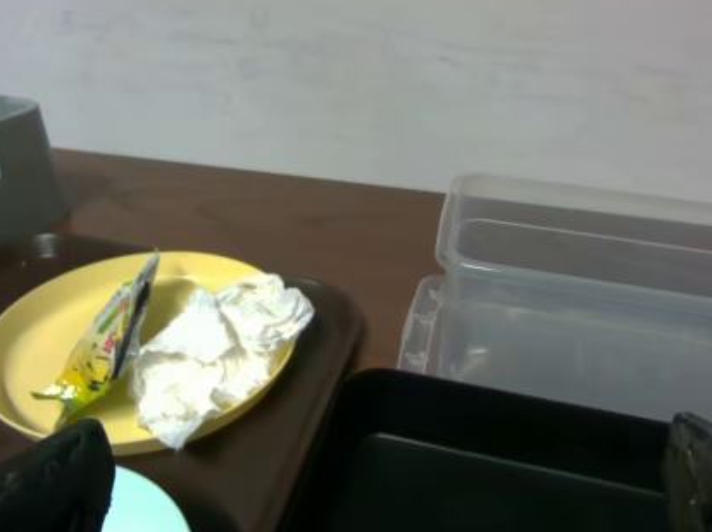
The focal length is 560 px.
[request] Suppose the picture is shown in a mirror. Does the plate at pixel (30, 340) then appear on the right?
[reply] yes
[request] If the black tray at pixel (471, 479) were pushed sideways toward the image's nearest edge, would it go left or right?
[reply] right
